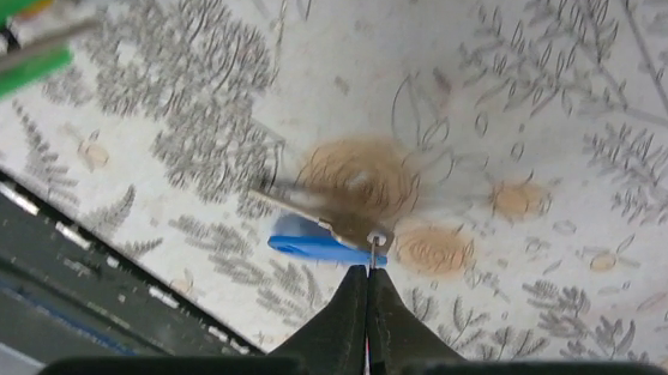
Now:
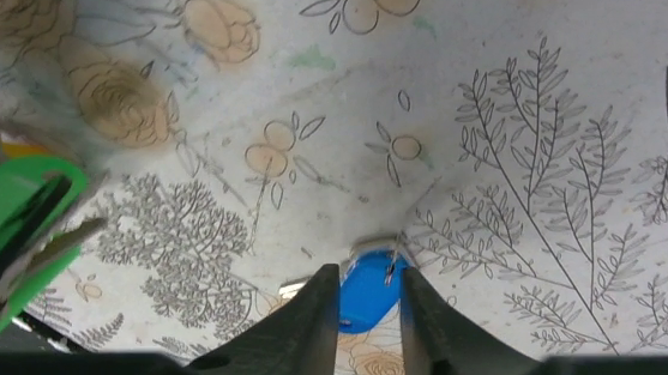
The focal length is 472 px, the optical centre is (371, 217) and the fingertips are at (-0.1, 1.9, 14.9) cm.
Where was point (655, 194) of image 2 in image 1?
out of view
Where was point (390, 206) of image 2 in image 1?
[447, 5]
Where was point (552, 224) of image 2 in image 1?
[657, 23]
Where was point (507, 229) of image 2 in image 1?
[597, 34]
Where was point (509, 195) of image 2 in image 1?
out of view
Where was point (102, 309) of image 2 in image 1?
[111, 181]
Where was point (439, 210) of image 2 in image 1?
[510, 7]
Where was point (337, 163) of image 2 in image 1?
out of view
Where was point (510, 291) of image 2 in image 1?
[591, 133]
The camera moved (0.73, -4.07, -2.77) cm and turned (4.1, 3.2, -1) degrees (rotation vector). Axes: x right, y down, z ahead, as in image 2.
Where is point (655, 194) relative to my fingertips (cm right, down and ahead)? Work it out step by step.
In image 1: out of view, so can't triangulate
Depth by eye ≈ 14.0 cm
Right of the camera = (x − centre x) × depth ÷ focal length = (655 − 371) × 14.0 ÷ 472 = 8.4 cm
Down from the camera = (y − centre y) × depth ÷ focal length = (194 − 217) × 14.0 ÷ 472 = -0.7 cm
From the fingertips = (right, down, depth) − fingertips = (8.4, -0.7, 14.0) − (-0.1, 1.9, 14.9) = (8.5, -2.6, -0.9) cm
Would the fingertips close on that exact spot? no
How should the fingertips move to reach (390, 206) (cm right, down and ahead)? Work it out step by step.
In image 1: (447, 5)
Lens distortion: small
Without the rotation = (447, 5) rotated by (-4.1, -3.2, 1) degrees = (422, 47)
Shift in y = 47 − 206 = -159 px
Pixels from centre = 47 − 217 = -170 px
Depth = (focal length × move down − pixels from centre × move ahead) ÷ shift = (472 × (-4.07) − (-170) × (-2.77)) ÷ (-159) = (-1921.04 − 470.9) ÷ (-159) = -2391.94 ÷ (-159) = 15.0 cm
Right of the camera = (x − centre x) × depth ÷ focal length = (390 − 371) × 15.0 ÷ 472 = 0.6 cm
Down from the camera = (y − centre y) × depth ÷ focal length = (206 − 217) × 15.0 ÷ 472 = -0.3 cm
From the fingertips = (right, down, depth) − fingertips = (0.6, -0.3, 15.0) − (-0.1, 1.9, 14.9) = (0.7, -2.2, 0.1) cm
Would the fingertips close on that exact spot? no
